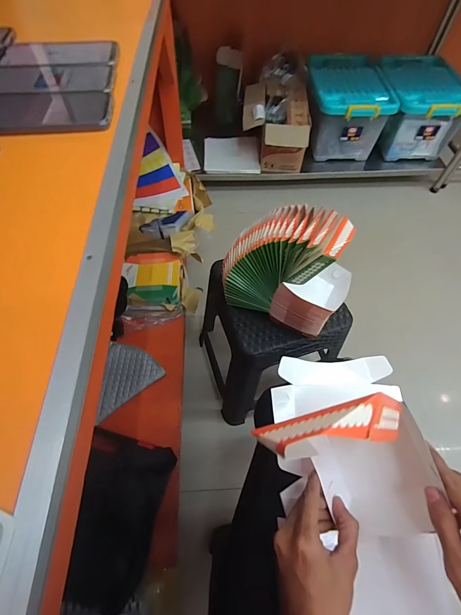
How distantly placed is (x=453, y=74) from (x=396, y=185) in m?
0.530

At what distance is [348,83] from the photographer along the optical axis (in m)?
1.428

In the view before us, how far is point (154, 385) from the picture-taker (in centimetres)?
87.4

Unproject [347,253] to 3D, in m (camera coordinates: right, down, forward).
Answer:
(0.694, -0.320, 1.832)

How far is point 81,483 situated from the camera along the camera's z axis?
21.8 cm

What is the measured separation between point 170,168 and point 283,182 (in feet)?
2.228

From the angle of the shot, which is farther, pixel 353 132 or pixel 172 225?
pixel 353 132

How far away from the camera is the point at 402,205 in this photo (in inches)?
66.29

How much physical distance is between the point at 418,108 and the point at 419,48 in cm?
58.9

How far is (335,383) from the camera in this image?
0.419 metres

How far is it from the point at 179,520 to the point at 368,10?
238.9cm

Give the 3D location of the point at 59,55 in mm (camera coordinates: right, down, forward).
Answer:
(-254, -375, 459)

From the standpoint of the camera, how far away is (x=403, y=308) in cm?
182.4

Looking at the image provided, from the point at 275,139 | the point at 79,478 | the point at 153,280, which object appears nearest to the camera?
the point at 79,478

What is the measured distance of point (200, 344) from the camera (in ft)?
3.652

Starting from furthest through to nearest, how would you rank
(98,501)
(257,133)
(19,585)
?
(257,133), (98,501), (19,585)

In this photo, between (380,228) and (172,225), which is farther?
(380,228)

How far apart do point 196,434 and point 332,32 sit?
213.4 centimetres

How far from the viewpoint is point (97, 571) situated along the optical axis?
57.2 centimetres

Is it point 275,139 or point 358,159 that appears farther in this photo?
point 358,159

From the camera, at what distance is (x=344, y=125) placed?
4.564ft

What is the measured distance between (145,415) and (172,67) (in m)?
0.941

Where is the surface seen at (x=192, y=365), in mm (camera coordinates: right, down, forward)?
(-132, 202, 1064)
